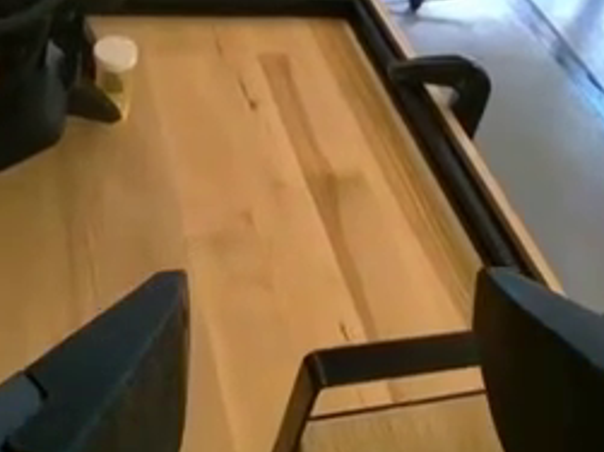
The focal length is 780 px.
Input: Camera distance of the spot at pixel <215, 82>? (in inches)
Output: 22.5 inches
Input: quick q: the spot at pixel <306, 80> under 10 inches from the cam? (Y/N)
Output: N
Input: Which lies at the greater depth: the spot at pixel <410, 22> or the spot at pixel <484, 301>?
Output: the spot at pixel <410, 22>
